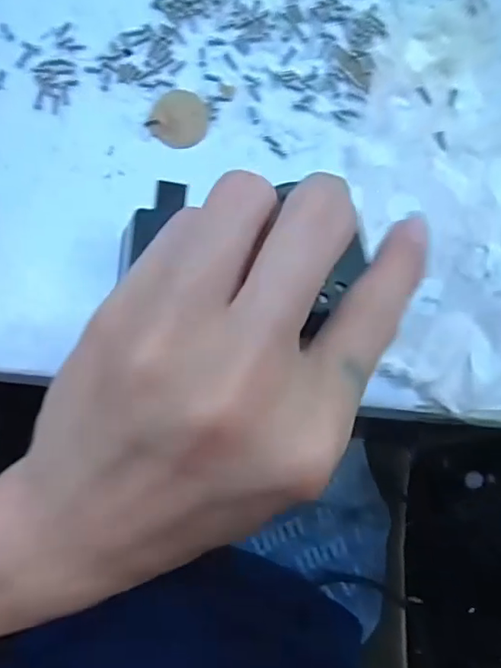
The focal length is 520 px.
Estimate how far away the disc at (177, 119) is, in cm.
26.0
